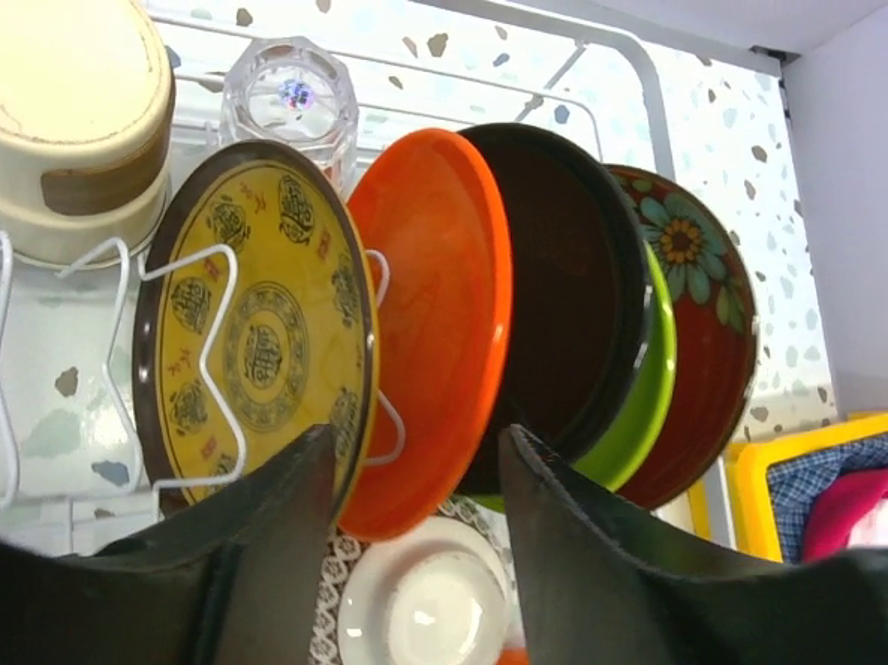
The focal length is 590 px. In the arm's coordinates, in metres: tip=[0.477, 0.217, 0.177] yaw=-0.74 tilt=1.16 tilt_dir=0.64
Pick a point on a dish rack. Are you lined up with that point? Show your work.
Dish rack: pixel (47, 487)
Going straight down, the gripper lands at: (292, 475)
Gap right in the image ~ -0.102 m
Gap up in the image ~ -0.009 m
Image right, in the arm's axes = (cos(yaw), sin(yaw)) = (cos(-0.74), sin(-0.74)) = (0.738, -0.674)
Image up, in the arm's axes = (-sin(yaw), cos(yaw)) = (0.674, 0.738)
Move = gap right * image right + gap up * image up = -0.102 * (0.738, -0.674) + (-0.009) * (0.674, 0.738) = (-0.081, 0.062) m
Goal = tip + move = (0.477, 0.217) + (-0.081, 0.062) = (0.396, 0.279) m
Length of the move = sqrt((-0.081)**2 + 0.062**2) = 0.102 m
Lined up (within 0.02 m)? 0.102 >= 0.02, so no
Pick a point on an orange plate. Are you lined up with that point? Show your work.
Orange plate: pixel (427, 208)
Going straight down, the gripper lands at: (292, 475)
Gap right in the image ~ 0.020 m
Gap up in the image ~ 0.088 m
Image right, in the arm's axes = (cos(yaw), sin(yaw)) = (cos(-0.74), sin(-0.74)) = (0.738, -0.674)
Image up, in the arm's axes = (-sin(yaw), cos(yaw)) = (0.674, 0.738)
Move = gap right * image right + gap up * image up = 0.020 * (0.738, -0.674) + 0.088 * (0.674, 0.738) = (0.074, 0.051) m
Goal = tip + move = (0.477, 0.217) + (0.074, 0.051) = (0.551, 0.268) m
Length of the move = sqrt(0.074**2 + 0.051**2) = 0.090 m
Lined up (within 0.02 m)? 0.090 >= 0.02, so no
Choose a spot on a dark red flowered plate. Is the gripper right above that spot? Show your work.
Dark red flowered plate: pixel (713, 300)
Going straight down, the gripper lands at: (292, 475)
Gap right in the image ~ 0.129 m
Gap up in the image ~ 0.061 m
Image right, in the arm's axes = (cos(yaw), sin(yaw)) = (cos(-0.74), sin(-0.74)) = (0.738, -0.674)
Image up, in the arm's axes = (-sin(yaw), cos(yaw)) = (0.674, 0.738)
Move = gap right * image right + gap up * image up = 0.129 * (0.738, -0.674) + 0.061 * (0.674, 0.738) = (0.136, -0.042) m
Goal = tip + move = (0.477, 0.217) + (0.136, -0.042) = (0.613, 0.175) m
Length of the move = sqrt(0.136**2 + (-0.042)**2) = 0.142 m
Lined up (within 0.02 m)? 0.142 >= 0.02, so no
